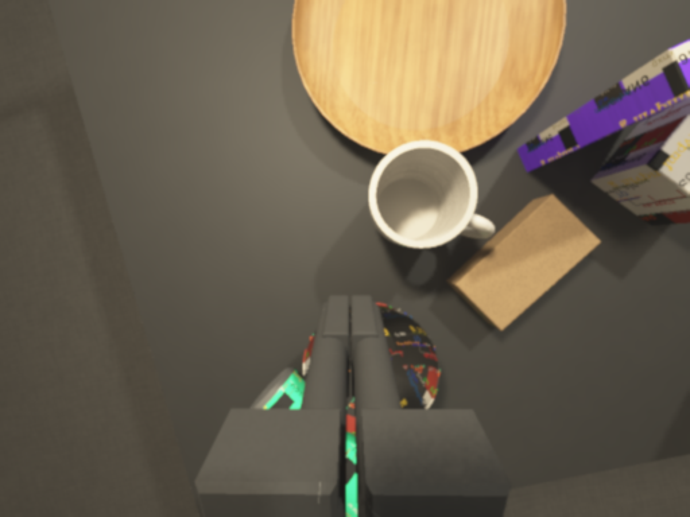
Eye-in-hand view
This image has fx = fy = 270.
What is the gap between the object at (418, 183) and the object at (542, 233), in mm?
17mm
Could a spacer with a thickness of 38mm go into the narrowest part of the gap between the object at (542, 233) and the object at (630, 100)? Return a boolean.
false
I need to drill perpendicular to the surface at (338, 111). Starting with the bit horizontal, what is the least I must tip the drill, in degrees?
58°
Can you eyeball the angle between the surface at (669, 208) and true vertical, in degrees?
0°
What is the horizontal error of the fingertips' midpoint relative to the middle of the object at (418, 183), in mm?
83mm
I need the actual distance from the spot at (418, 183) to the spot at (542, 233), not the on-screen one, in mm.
111mm
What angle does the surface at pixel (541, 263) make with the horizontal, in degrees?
0°
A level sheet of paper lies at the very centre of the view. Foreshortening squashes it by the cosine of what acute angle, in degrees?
5°
